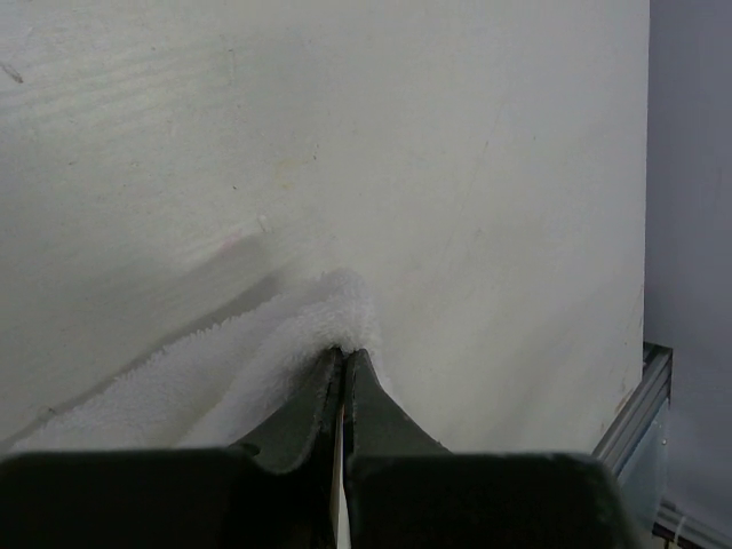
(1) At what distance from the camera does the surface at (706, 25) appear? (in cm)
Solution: 37.4 centimeters
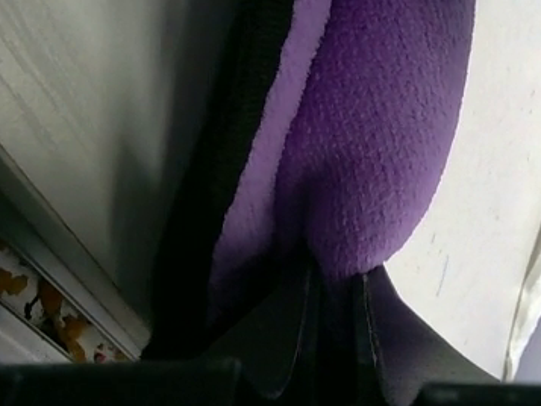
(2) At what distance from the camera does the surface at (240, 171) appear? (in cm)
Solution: 11.8 centimeters
